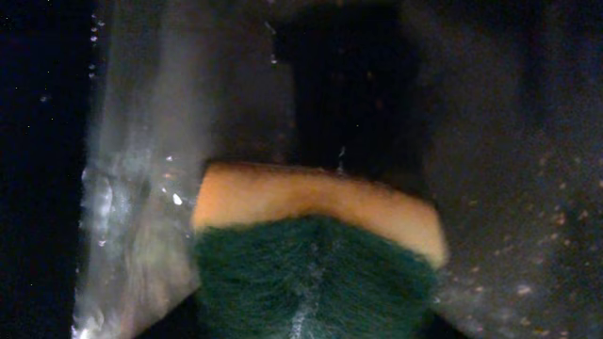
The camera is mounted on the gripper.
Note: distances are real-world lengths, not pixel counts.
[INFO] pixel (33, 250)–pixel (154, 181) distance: 3.5 cm
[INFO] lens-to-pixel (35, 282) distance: 8.4 cm
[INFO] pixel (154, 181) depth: 8.5 cm
